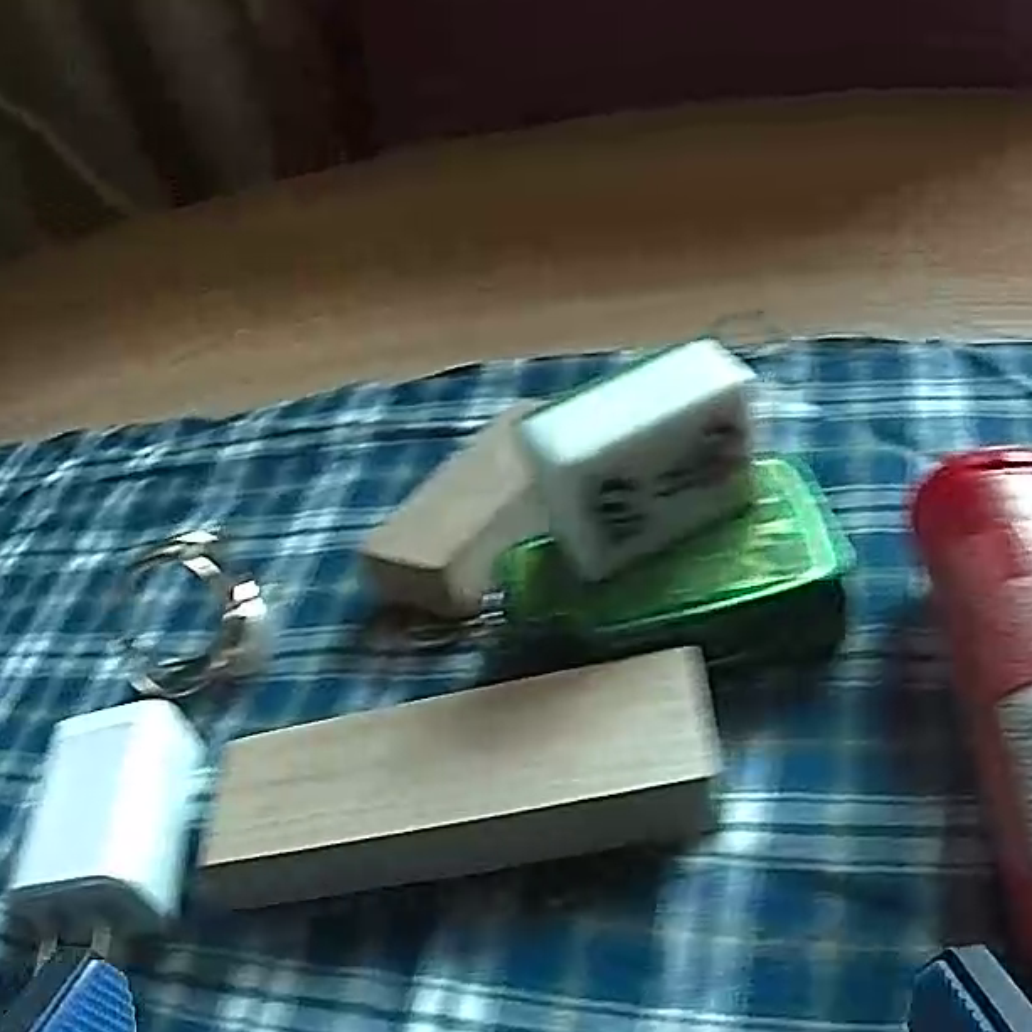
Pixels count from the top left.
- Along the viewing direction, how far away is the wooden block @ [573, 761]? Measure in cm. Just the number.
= 17.3
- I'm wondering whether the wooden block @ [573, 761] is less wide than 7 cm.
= Yep
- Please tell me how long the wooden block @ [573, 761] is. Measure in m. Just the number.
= 0.093
